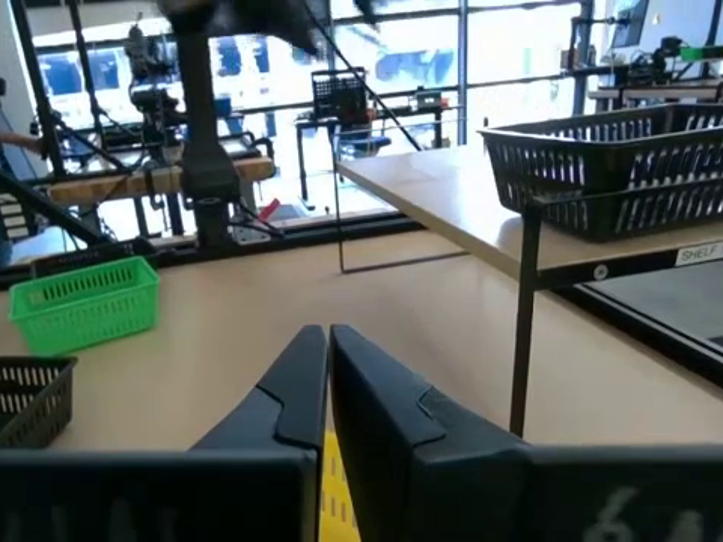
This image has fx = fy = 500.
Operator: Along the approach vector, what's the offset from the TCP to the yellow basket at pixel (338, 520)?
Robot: 11.0 cm
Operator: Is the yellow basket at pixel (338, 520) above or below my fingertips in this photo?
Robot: below
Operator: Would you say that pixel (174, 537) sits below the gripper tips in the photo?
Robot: yes
